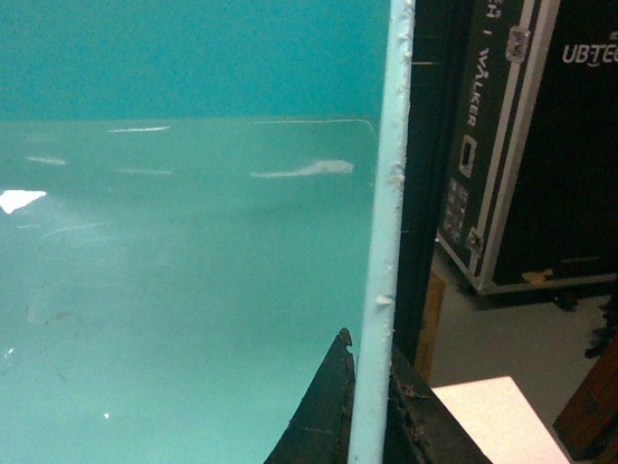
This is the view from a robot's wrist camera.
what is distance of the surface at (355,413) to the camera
7.0 centimeters
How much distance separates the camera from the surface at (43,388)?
16.3 centimeters
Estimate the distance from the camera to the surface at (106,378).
16.1 centimeters
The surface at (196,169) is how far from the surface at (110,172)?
3.8 centimeters
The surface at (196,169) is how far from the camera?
18.6 centimeters
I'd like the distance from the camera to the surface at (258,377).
15.3 centimeters
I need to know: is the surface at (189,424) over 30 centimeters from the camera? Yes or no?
no
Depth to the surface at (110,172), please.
19.2 centimeters
